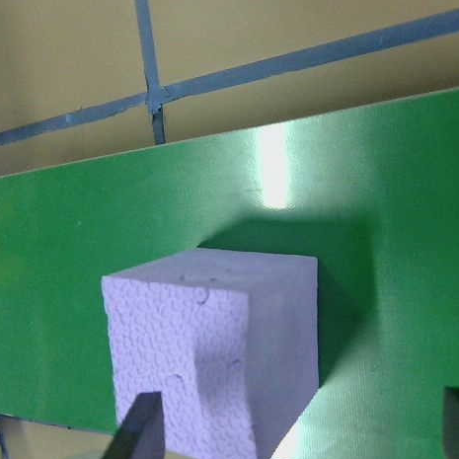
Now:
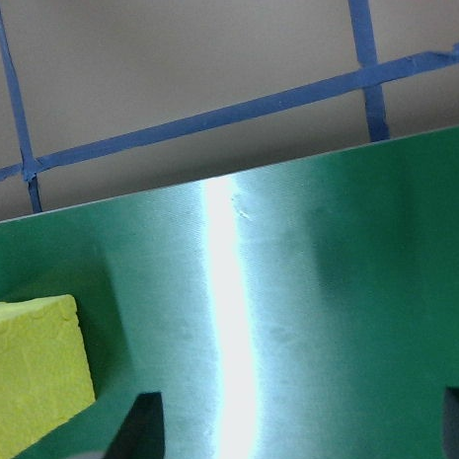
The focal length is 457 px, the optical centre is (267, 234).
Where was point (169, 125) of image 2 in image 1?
[332, 45]
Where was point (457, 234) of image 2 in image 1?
out of view
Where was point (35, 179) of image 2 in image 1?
[160, 110]
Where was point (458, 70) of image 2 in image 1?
out of view
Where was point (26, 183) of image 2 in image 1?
[149, 115]
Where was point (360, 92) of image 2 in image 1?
out of view
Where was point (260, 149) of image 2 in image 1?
[452, 74]
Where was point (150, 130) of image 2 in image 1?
[307, 52]
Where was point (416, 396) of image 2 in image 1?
out of view
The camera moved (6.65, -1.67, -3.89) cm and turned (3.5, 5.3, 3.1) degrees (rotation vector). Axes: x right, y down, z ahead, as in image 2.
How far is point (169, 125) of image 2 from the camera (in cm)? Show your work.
In image 1: (332, 45)
Lens distortion: small
Corrected for the turn = (332, 45) rotated by (-3.5, -5.3, -3.1) degrees = (279, 76)
Parallax in x = 279 - 169 = 110 px
Pixels from centre = 279 - 267 = 12 px
Depth = (focal length * move right - pixels from centre * move ahead) / parallax = (457 * 6.65 - 12 * (-3.89)) / 110 = (3039.05 - (-46.68)) / 110 = 3085.73 / 110 = 28.1 cm
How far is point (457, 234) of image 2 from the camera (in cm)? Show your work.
In image 1: out of view, so can't triangulate
Depth by eye ≈ 17.1 cm
